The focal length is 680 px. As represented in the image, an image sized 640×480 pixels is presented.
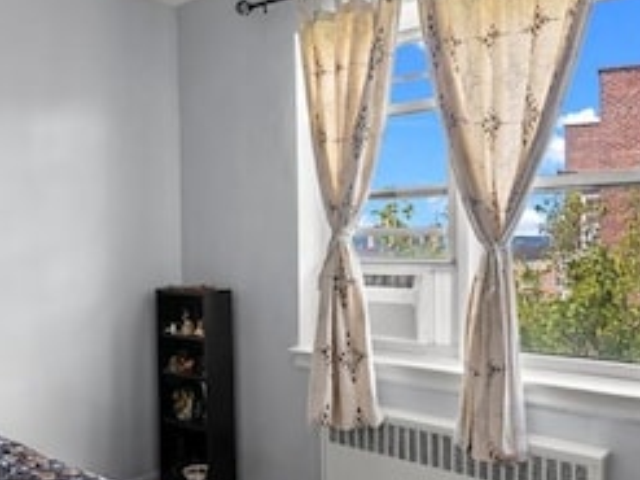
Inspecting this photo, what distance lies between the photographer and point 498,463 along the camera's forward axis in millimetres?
2286

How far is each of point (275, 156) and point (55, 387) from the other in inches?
58.6

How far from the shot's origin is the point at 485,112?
235 cm

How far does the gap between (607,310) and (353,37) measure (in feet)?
4.62

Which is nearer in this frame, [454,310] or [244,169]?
[454,310]

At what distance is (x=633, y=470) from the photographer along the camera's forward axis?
210cm

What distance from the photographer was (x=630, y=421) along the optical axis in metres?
2.11

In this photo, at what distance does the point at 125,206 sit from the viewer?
3.43 m

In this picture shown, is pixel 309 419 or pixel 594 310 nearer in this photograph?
pixel 594 310

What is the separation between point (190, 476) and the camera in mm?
3342

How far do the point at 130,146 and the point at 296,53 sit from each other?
1.00 m

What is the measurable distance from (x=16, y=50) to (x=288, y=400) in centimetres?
199

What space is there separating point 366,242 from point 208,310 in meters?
0.86

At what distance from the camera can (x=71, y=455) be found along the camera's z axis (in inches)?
126

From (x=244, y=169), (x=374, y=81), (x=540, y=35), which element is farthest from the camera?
(x=244, y=169)

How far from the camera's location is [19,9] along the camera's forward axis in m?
3.07

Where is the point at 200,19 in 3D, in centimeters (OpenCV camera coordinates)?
(-60, -112, 352)

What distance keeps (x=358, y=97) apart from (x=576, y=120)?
2.72 feet

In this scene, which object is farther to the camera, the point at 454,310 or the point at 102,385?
the point at 102,385

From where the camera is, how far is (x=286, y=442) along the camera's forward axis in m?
3.13

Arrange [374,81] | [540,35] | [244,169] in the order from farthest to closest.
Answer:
1. [244,169]
2. [374,81]
3. [540,35]

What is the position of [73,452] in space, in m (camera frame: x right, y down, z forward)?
(-1.17, 1.02, 3.20)

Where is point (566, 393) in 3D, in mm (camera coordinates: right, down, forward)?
(820, 512, 2221)
